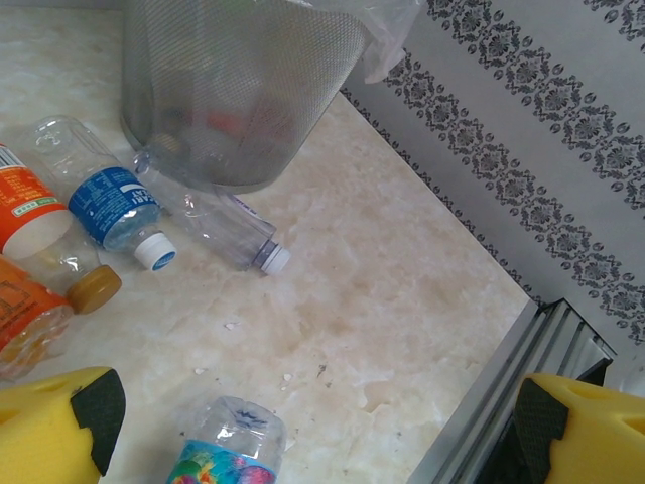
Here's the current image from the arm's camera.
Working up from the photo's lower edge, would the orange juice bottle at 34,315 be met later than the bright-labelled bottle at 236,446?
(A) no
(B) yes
(B)
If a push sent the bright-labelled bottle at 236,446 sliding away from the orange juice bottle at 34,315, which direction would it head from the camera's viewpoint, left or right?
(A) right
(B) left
(A)
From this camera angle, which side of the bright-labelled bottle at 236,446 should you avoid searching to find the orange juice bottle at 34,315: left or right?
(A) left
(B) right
(B)
